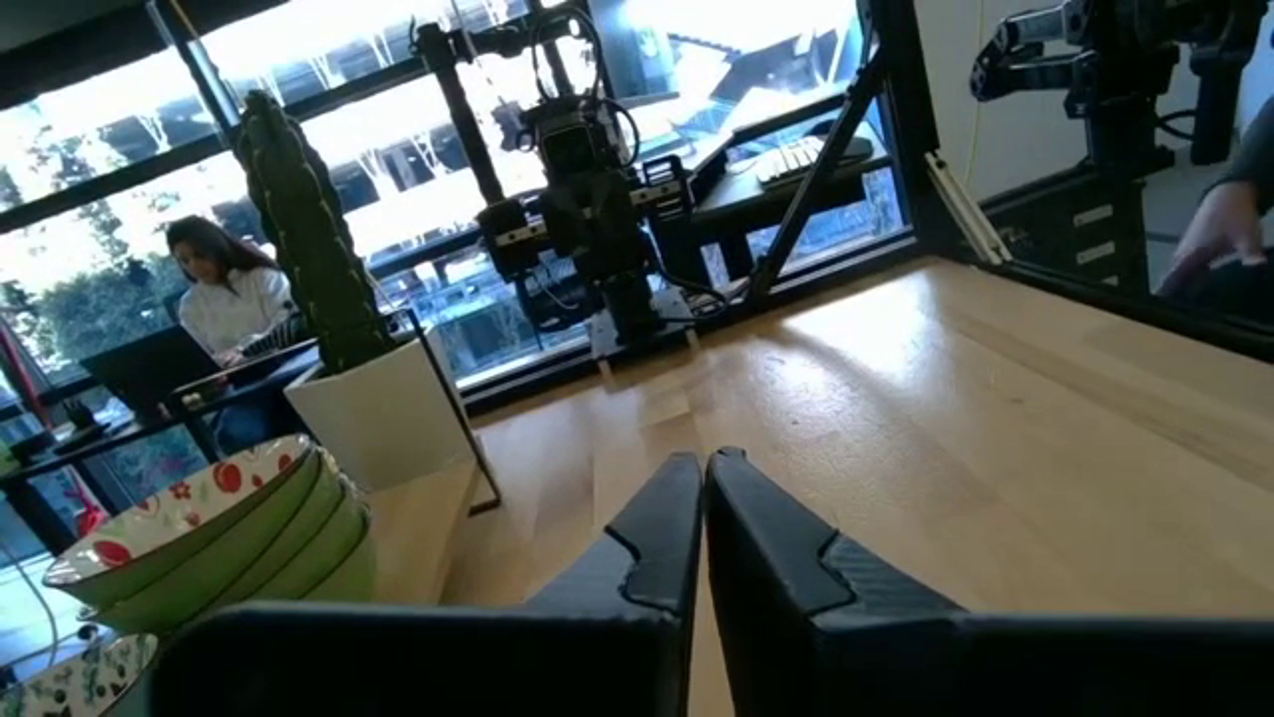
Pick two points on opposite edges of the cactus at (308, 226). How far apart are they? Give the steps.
True span: about 6.1 cm
Edge pixels: (271, 242), (341, 214)
Apparent span = sqrt((341 - 271)^2 + (242 - 214)^2) = 75 px
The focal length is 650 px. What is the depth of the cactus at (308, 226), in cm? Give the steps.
Distance = focal length * true span / apparent span = 650 * 6.1 / 75 = 52.9 cm
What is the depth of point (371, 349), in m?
0.58
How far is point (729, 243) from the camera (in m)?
1.22
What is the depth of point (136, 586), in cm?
25.7
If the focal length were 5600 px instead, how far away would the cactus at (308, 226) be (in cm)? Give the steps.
Distance = focal length * true span / apparent span = 5600 * 6.1 / 75 = 455.5 cm
